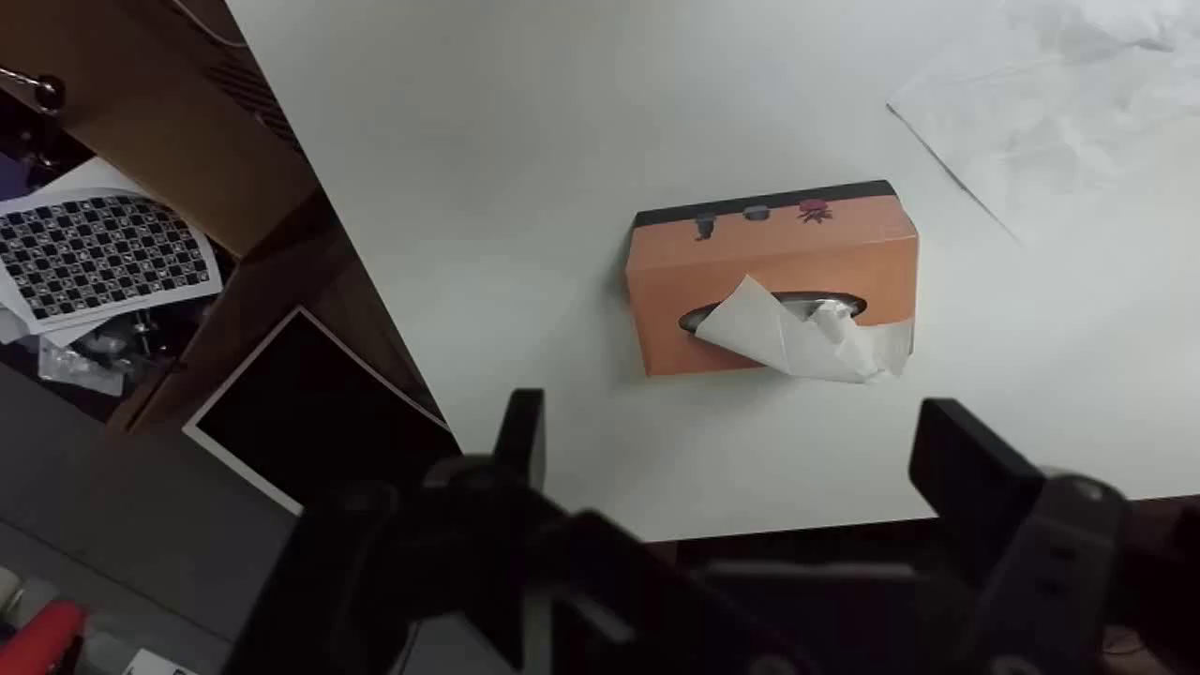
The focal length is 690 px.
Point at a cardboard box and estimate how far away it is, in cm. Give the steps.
Location: (822, 242)
Edge pixels: (630, 298), (916, 260)
Span in pixels = sqrt((916 - 630)^2 + (298 - 260)^2) = 289 px
Actual span: about 23.2 cm
Depth = focal length * actual span / span in pixels = 690 * 23.2 / 289 = 55.4 cm
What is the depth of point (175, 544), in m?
1.539
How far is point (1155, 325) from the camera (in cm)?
68.6
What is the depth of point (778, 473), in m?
0.863
